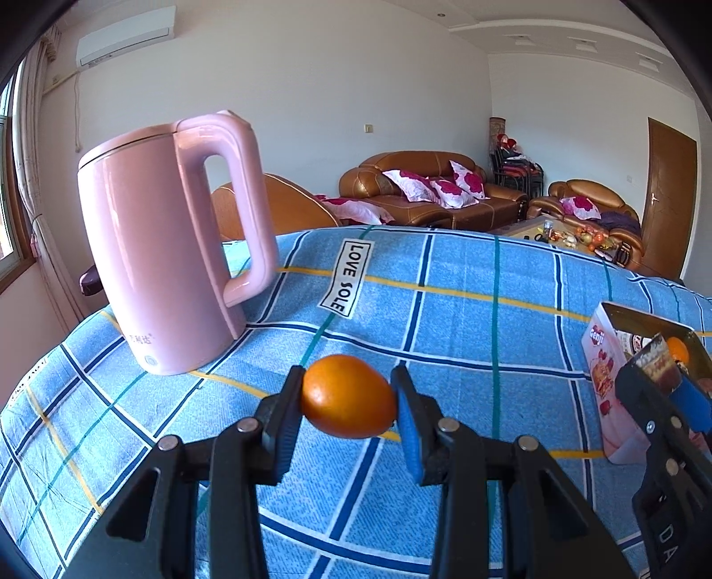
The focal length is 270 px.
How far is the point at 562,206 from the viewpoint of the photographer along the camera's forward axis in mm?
2270

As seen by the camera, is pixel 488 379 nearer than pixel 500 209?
Yes

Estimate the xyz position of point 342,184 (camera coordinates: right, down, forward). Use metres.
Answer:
(-0.048, -1.079, 2.281)

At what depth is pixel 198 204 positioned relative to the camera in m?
0.187

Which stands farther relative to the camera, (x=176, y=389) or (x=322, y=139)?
(x=322, y=139)

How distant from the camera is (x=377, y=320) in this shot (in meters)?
0.261

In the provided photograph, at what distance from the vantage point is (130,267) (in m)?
0.162

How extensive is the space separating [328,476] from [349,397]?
0.083m

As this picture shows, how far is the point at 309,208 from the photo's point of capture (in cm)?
96.1

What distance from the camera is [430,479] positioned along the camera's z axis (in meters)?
0.061

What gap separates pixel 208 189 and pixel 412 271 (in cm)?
21.5

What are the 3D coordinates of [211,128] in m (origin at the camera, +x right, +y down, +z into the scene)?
(-0.100, -0.129, 0.150)

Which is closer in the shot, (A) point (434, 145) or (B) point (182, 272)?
(B) point (182, 272)

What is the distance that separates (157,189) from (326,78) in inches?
98.39

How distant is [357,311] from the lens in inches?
10.62

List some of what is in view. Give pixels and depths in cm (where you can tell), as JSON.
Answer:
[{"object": "blue checked cloth", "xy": [467, 321], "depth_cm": 24.4}, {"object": "pink box", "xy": [608, 379]}, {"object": "pink kettle", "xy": [165, 272], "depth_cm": 18.1}]

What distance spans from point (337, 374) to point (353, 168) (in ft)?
8.498

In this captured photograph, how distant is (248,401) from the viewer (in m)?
0.181
